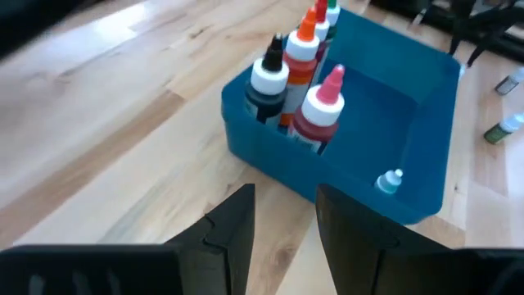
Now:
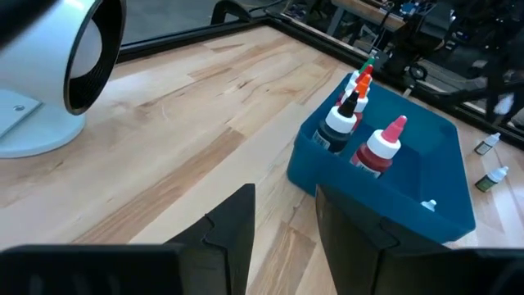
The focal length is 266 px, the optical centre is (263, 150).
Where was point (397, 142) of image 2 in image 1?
[338, 102]
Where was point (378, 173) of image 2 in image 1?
[318, 144]
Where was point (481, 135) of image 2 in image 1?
[508, 69]
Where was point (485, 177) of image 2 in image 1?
[497, 126]
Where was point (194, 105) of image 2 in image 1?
[129, 66]
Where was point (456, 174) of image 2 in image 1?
[442, 133]
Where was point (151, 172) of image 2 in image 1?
[59, 156]
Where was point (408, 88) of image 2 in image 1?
[419, 14]
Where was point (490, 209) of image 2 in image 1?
[497, 165]
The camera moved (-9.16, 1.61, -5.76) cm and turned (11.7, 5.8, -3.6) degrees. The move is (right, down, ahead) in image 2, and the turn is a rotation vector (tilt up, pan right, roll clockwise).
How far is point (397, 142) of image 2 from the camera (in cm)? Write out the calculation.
Same point in image 1: (338, 102)
Lens distortion: small
Without the rotation = (338, 102) rotated by (-11.7, -5.8, 3.6) degrees = (310, 161)
Parallax in x = 310 - 397 = -87 px
Pixels from centre = 310 - 263 = 47 px
Depth = (focal length * move right - pixels from centre * move ahead) / parallax = (266 * (-9.16) - 47 * (-5.76)) / (-87) = (-2436.56 - (-270.72)) / (-87) = -2165.84 / (-87) = 24.9 cm
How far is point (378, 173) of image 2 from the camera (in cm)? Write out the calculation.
Same point in image 1: (318, 144)
Lens distortion: small
Without the rotation = (318, 144) rotated by (-11.7, -5.8, 3.6) degrees = (290, 201)
Parallax in x = 290 - 378 = -88 px
Pixels from centre = 290 - 263 = 27 px
Depth = (focal length * move right - pixels from centre * move ahead) / parallax = (266 * (-9.16) - 27 * (-5.76)) / (-88) = (-2436.56 - (-155.52)) / (-88) = -2281.04 / (-88) = 25.9 cm
